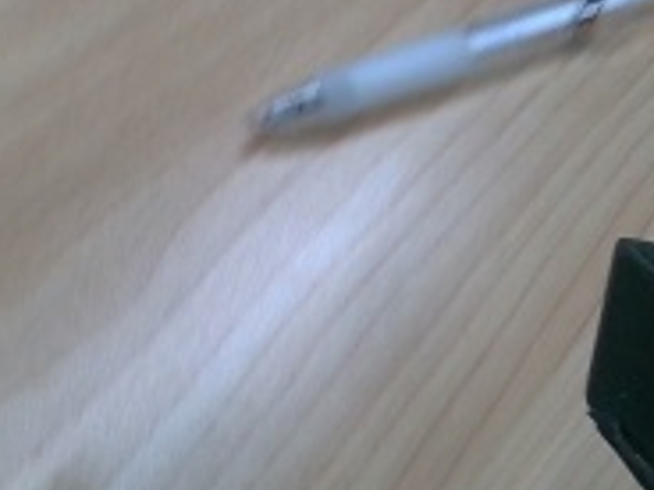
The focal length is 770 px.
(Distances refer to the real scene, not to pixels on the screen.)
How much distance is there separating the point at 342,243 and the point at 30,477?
0.08 m

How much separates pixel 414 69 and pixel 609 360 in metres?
0.10

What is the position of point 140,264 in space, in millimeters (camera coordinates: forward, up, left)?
(152, -4, 38)

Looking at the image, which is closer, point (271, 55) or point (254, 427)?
point (254, 427)

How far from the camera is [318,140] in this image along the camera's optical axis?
6.85 inches

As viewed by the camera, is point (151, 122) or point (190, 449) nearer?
point (190, 449)

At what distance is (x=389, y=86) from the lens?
179 mm

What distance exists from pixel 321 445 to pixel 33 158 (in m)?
0.09

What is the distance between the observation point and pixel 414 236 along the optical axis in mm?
166

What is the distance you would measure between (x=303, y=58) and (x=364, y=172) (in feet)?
0.11

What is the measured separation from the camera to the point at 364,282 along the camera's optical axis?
6.23 inches

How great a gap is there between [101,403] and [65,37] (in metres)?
0.09

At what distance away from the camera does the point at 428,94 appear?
0.611ft

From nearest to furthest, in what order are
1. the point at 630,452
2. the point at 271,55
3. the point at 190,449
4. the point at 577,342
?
the point at 630,452 < the point at 190,449 < the point at 577,342 < the point at 271,55

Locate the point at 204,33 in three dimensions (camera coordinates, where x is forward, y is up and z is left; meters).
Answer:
(0.186, 0.051, 0.030)

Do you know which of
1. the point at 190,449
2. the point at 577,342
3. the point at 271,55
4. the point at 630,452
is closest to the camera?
the point at 630,452

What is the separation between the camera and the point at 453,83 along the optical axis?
0.19 meters

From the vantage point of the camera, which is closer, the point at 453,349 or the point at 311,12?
the point at 453,349

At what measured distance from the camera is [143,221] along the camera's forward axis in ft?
0.52

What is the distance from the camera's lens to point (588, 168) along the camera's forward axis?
18.2 cm

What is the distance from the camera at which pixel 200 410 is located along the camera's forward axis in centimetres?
13.9

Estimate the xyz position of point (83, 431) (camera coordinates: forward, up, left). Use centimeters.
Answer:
(13.4, -3.4, 4.4)

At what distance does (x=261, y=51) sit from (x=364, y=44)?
0.083 ft
